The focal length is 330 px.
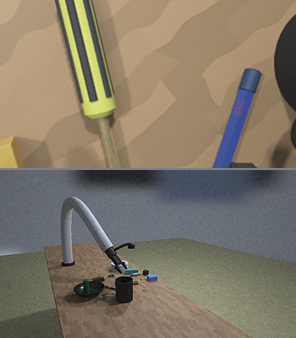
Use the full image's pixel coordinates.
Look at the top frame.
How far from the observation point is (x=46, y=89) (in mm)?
191

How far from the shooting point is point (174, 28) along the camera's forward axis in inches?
8.46

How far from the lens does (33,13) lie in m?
0.19

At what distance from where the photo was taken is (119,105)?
20.5cm

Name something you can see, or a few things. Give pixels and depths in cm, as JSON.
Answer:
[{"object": "screwdriver", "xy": [87, 59], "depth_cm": 17.8}]

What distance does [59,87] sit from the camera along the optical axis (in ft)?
0.63

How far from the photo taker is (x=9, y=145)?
165mm

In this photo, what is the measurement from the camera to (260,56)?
23.5 cm
